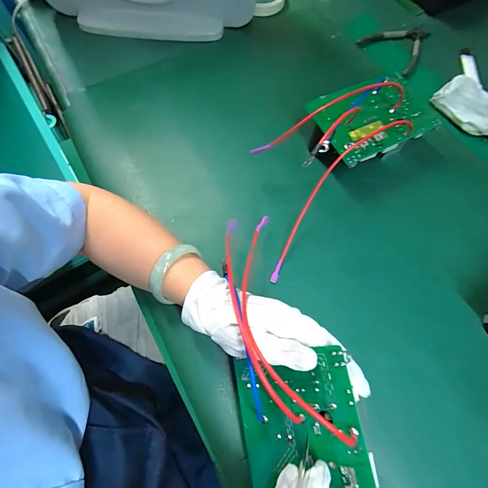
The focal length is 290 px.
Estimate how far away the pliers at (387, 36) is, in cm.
51.5
